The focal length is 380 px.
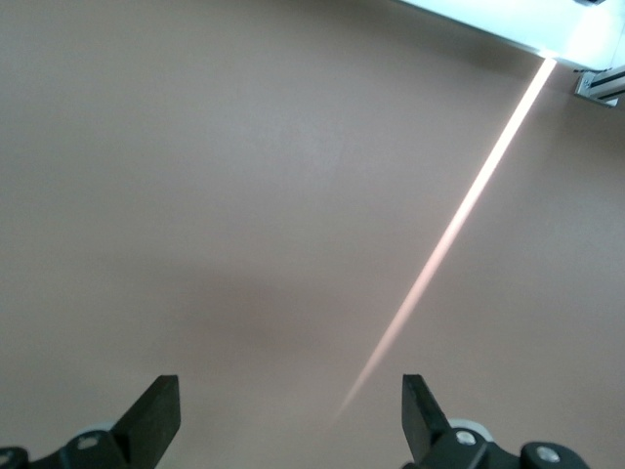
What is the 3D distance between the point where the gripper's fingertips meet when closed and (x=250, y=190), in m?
0.514

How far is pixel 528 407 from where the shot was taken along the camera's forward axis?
75.2 centimetres

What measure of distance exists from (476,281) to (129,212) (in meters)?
0.630

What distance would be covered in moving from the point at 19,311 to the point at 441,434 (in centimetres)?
75.4

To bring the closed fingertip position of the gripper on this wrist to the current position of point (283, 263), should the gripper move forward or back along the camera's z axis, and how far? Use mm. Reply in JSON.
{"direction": "forward", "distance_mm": 504}

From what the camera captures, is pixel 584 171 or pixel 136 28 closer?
pixel 136 28

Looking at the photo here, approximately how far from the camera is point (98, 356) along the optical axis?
657mm

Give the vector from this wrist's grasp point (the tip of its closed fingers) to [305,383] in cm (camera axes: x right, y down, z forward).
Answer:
(-0.9, 20.6, 53.6)

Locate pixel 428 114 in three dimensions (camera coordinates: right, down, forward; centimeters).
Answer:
(19.7, -21.6, 65.9)

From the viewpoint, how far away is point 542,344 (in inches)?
29.00

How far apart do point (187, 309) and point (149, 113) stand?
0.334 metres

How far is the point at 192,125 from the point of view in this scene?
62.4 cm

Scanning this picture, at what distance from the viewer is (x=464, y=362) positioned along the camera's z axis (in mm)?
726

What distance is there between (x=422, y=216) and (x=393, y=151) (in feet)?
0.416

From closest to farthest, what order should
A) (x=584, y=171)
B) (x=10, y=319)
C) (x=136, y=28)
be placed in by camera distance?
(x=136, y=28), (x=10, y=319), (x=584, y=171)

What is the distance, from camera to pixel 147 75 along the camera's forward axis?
23.94 inches

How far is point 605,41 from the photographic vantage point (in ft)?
2.180

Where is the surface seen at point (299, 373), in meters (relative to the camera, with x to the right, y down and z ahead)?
(-0.030, 0.249, 0.696)

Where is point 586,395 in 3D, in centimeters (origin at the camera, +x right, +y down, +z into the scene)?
(54.9, 31.7, 76.1)

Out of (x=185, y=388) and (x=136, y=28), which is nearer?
(x=136, y=28)

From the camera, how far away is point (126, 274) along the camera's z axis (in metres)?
0.644

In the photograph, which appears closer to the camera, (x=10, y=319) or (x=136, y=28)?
(x=136, y=28)

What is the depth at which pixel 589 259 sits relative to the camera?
2.374 ft

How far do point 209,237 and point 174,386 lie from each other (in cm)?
52.2

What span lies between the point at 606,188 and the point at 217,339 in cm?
77.7

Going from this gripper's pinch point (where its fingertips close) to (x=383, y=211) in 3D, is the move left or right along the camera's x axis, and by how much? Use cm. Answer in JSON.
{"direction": "right", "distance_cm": 13.1}

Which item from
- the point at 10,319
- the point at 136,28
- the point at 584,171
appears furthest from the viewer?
the point at 584,171
